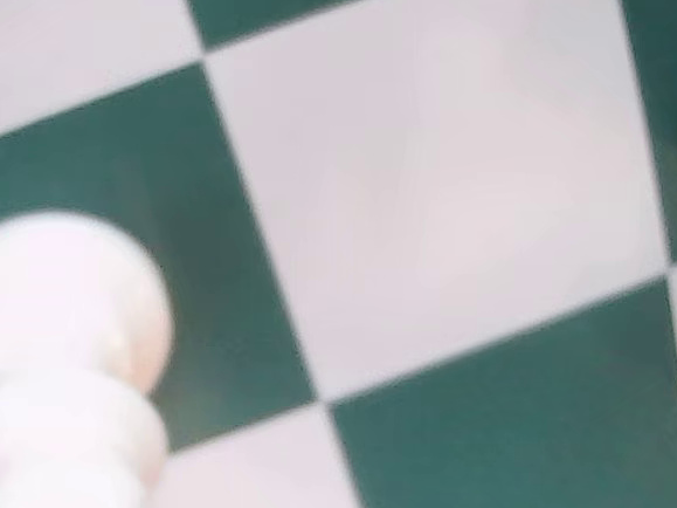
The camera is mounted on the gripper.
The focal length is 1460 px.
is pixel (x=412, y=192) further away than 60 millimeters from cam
Yes.
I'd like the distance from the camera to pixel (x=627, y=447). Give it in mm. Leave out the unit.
149
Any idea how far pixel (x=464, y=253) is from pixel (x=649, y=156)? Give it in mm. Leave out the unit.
20
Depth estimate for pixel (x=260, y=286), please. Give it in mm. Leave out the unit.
130
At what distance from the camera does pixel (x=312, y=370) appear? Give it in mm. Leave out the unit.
136
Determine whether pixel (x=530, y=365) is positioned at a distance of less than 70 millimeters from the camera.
No.
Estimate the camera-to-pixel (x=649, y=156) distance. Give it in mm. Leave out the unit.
133
